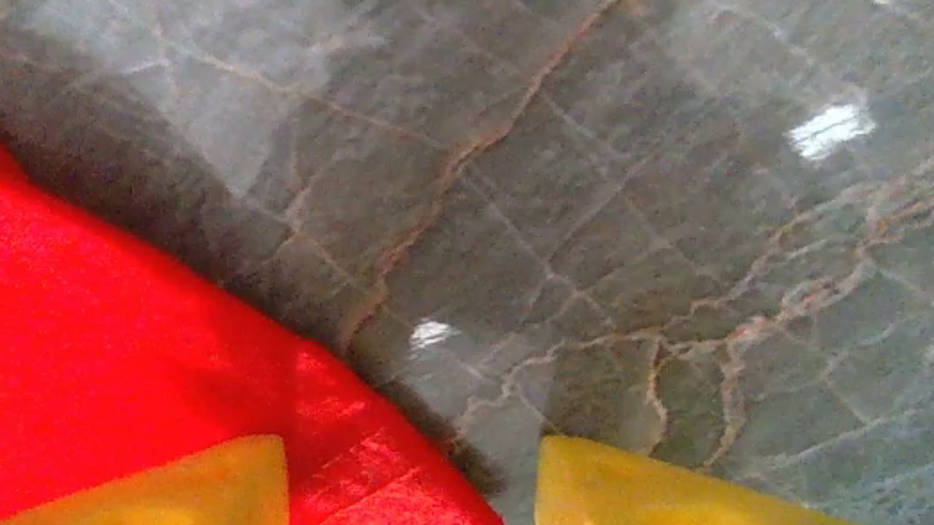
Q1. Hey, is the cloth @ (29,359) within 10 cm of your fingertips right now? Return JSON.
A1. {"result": true}

